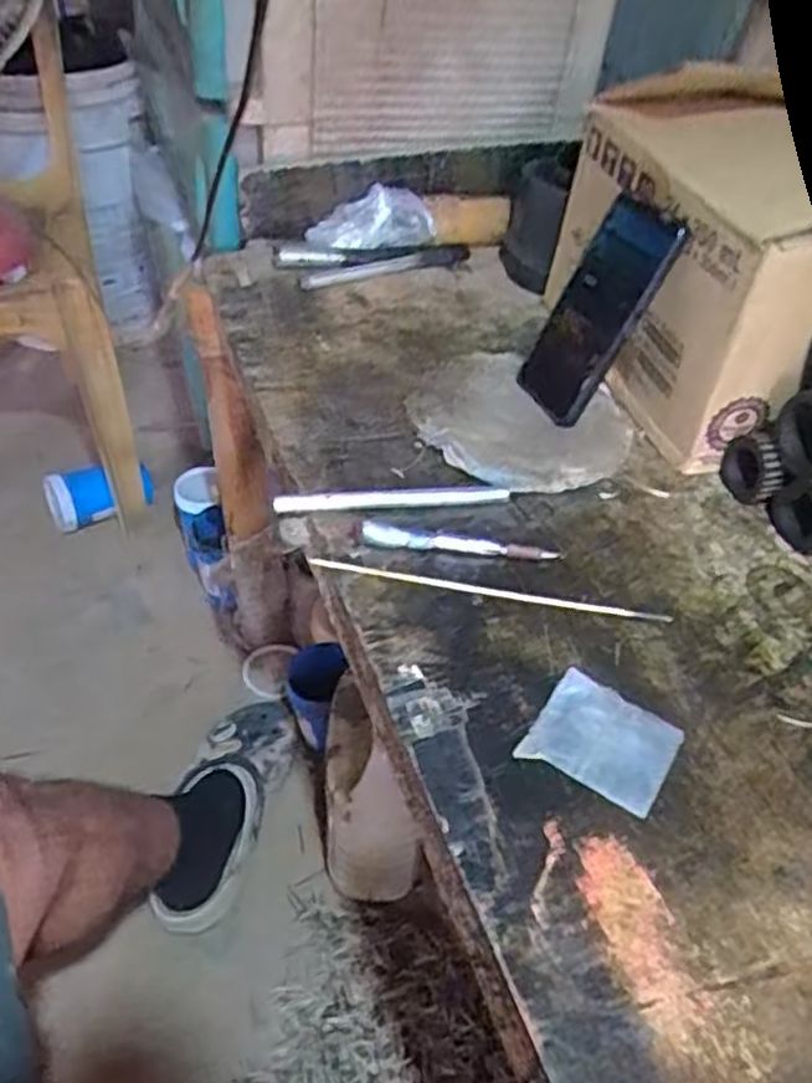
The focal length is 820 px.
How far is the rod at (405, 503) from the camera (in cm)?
56.5
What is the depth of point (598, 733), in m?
0.432
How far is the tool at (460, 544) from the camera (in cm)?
53.2
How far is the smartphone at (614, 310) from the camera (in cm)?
60.9
